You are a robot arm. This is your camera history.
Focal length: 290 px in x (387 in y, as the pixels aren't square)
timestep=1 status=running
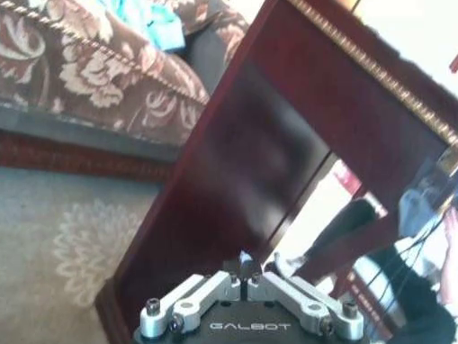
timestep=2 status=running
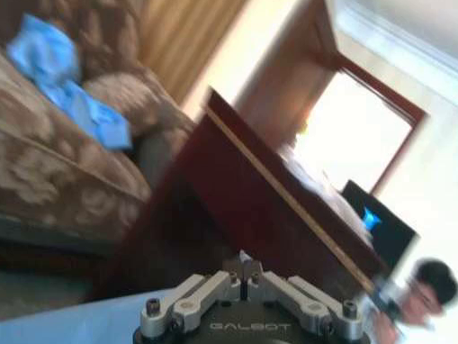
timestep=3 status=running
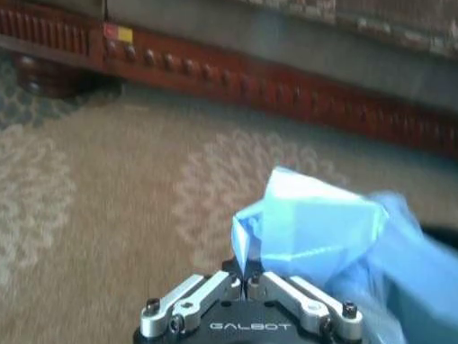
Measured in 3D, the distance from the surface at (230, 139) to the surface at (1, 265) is 458mm.
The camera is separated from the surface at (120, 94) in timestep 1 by 843mm.
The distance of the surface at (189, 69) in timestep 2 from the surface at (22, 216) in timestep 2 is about 2801mm.
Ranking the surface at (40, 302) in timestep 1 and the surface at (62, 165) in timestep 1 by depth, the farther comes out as the surface at (62, 165) in timestep 1.
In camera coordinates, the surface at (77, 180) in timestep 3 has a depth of 510mm.
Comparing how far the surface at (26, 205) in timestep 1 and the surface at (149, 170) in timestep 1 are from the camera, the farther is the surface at (149, 170) in timestep 1.
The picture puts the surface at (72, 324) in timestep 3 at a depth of 361mm.
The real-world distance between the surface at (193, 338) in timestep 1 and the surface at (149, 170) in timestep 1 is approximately 1131mm.
